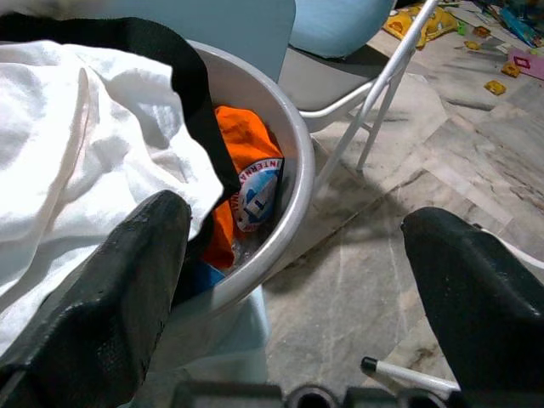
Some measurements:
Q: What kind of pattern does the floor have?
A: marble-like veining
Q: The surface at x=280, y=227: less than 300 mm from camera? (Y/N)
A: Y
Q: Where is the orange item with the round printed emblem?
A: inside the round tub
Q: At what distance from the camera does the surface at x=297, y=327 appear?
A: The depth is 756 mm.
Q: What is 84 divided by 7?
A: 84 divided by 7 is 12.
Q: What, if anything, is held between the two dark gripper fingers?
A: nothing
